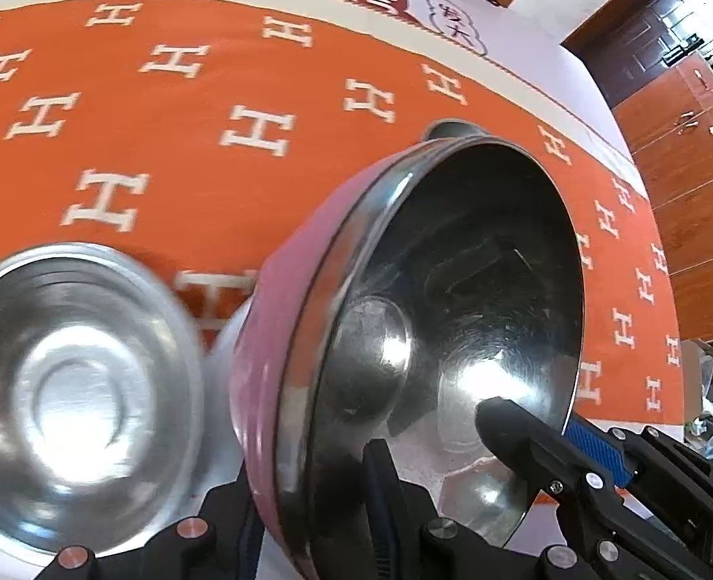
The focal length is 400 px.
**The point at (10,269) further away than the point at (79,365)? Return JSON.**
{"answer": false}

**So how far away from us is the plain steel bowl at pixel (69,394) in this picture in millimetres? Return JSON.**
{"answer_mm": 171}

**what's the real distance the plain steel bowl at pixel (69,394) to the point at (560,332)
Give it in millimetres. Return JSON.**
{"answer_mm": 239}

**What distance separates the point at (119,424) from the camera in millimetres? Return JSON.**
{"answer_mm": 178}

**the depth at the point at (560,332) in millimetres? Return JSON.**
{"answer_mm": 136}

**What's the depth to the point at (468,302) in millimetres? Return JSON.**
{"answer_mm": 139}

